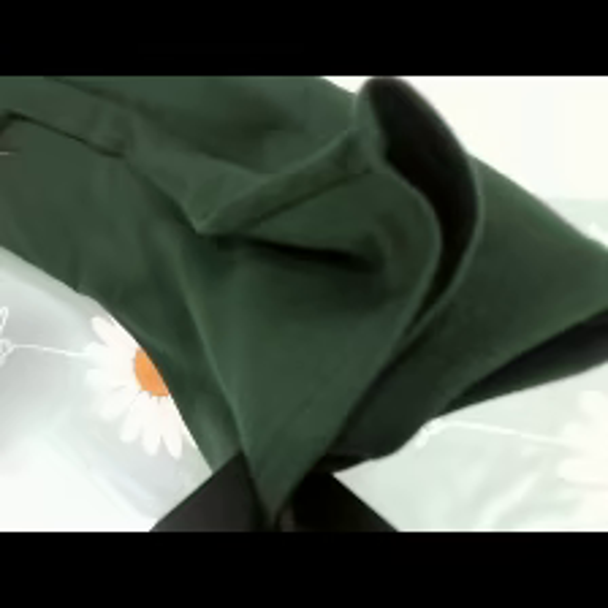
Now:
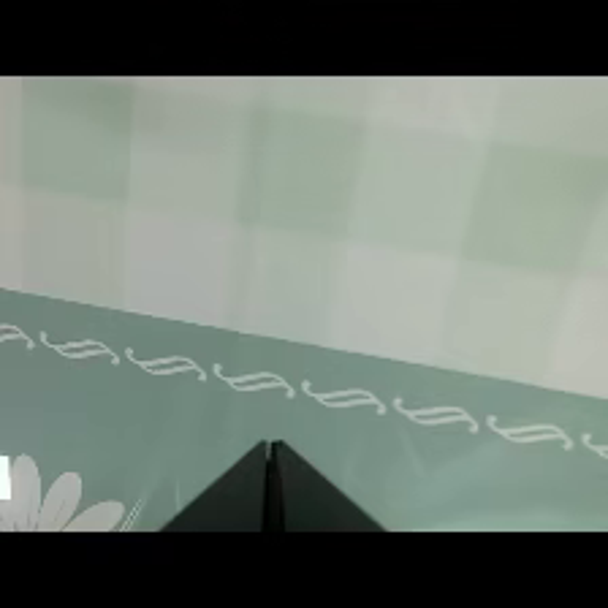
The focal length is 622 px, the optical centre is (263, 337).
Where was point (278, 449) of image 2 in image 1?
on the gripper
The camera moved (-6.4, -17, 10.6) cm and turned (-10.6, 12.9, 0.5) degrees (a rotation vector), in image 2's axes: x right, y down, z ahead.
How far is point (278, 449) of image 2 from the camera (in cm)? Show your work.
In image 1: it moves with the camera, so can't triangulate
Estimated depth ≈ 18.8 cm
